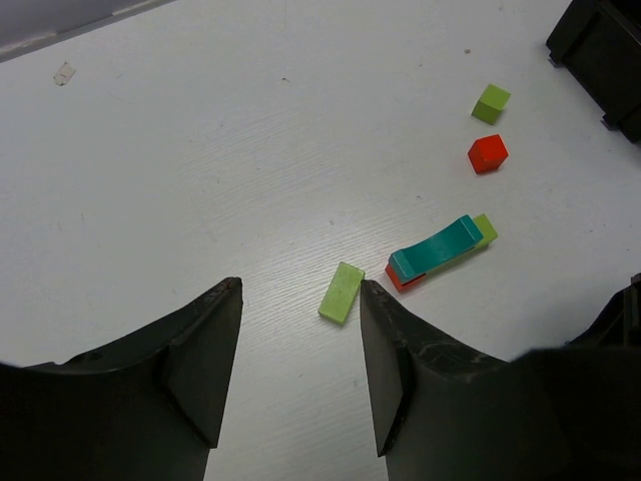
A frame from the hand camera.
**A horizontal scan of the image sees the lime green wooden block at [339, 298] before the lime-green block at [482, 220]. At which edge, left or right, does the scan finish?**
right

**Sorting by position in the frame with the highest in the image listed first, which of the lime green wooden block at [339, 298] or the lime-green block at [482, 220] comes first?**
the lime-green block

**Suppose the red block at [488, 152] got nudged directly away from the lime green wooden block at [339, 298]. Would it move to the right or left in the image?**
right

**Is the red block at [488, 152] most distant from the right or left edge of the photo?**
left

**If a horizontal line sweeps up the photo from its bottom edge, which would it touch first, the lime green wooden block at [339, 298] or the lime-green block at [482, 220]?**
the lime green wooden block

